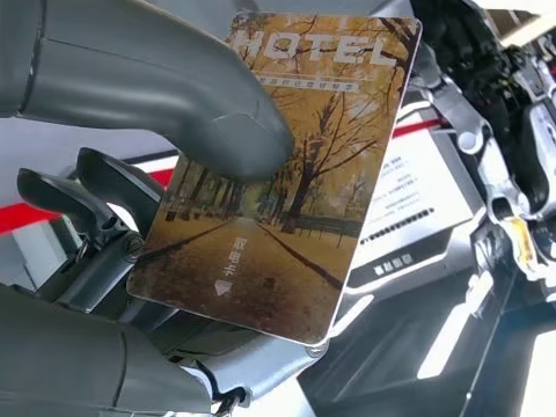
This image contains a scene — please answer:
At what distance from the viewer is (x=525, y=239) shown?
1.905 m

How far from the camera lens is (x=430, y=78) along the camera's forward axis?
1817 millimetres

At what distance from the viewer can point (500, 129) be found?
5.974 feet

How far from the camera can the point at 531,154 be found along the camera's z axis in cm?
177.9

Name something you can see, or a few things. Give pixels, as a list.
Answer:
- card (278, 175)

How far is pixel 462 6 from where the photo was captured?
193.4 centimetres

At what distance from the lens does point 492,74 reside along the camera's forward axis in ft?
6.143
